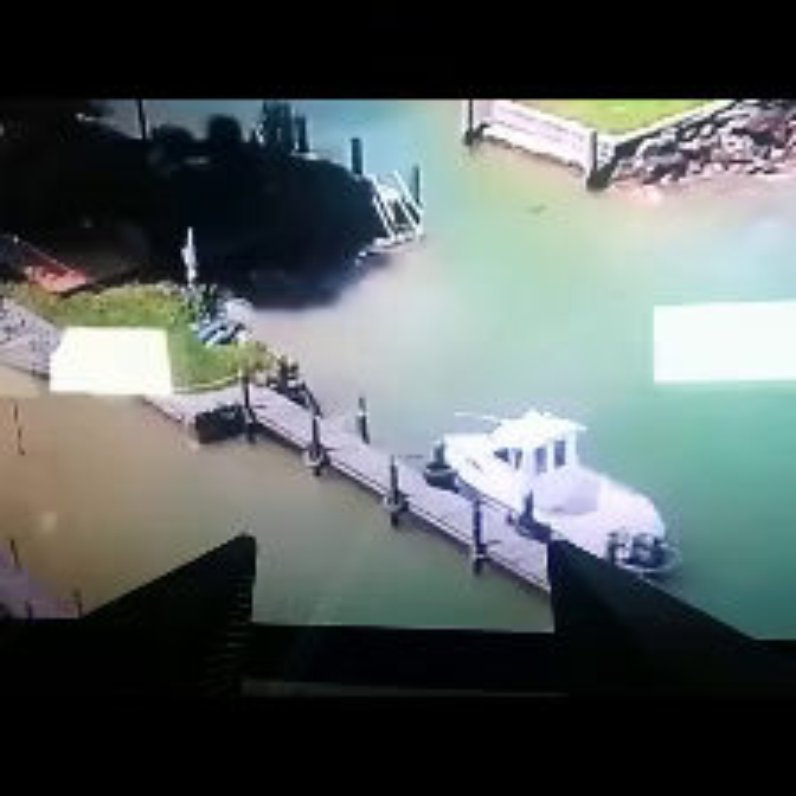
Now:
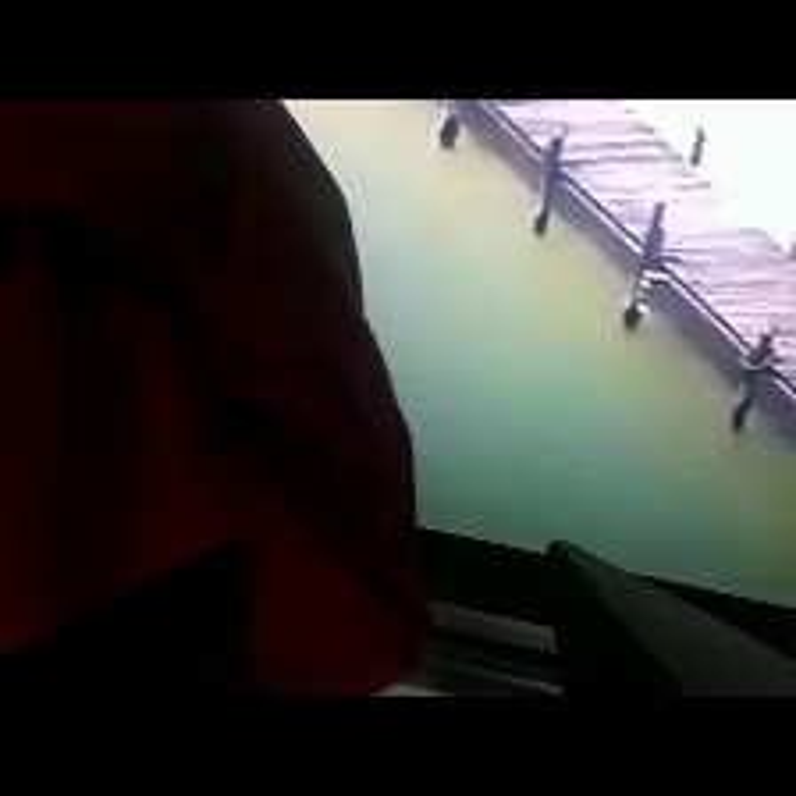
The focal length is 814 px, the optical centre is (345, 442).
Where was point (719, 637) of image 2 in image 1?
on the gripper
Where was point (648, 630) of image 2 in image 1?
on the gripper
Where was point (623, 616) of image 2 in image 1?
on the gripper
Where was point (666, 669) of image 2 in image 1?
on the gripper
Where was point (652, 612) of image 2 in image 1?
on the gripper
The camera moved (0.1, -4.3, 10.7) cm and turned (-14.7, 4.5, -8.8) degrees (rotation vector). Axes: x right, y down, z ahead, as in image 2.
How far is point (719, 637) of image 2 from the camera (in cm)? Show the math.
Match in image 1: it moves with the camera, so can't triangulate
Estimated depth ~ 12.1 cm
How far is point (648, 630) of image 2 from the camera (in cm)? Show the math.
Match in image 1: it moves with the camera, so can't triangulate
Estimated depth ~ 12.5 cm
